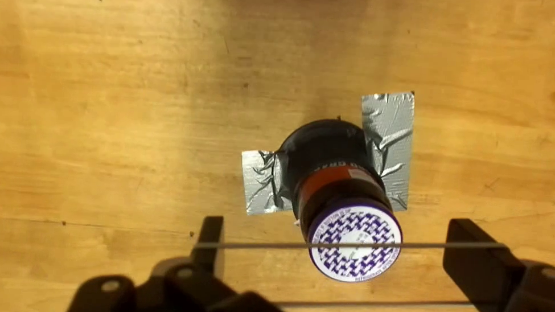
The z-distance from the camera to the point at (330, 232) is 11.3 inches.
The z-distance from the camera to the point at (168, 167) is 16.1 inches.
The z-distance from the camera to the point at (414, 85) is 15.5 inches.
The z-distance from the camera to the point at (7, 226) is 16.7 inches.
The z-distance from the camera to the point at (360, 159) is 14.2 inches.
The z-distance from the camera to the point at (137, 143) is 15.7 inches.
